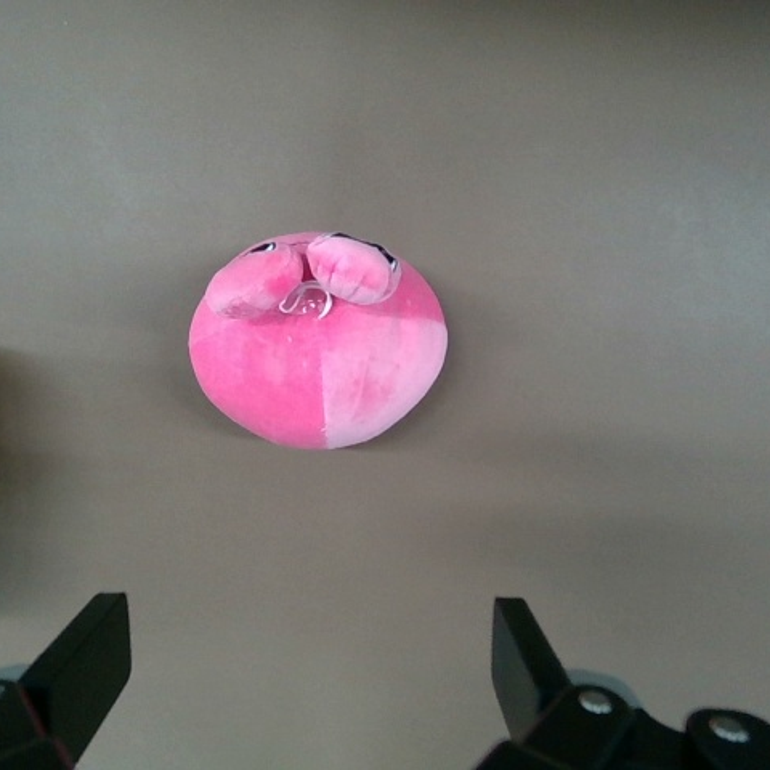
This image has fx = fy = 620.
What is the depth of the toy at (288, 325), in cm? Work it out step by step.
Actual span ≈ 17.1 cm
Edge pixels: (208, 285), (424, 393)
Span in pixels = √((424 − 208)² + (393 − 285)²) = 241 px
Depth = focal length × actual span ÷ span in pixels = 620 × 17.1 ÷ 241 = 44.0 cm
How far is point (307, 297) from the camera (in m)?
0.384
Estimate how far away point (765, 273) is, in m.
0.517
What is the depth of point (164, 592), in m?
0.568
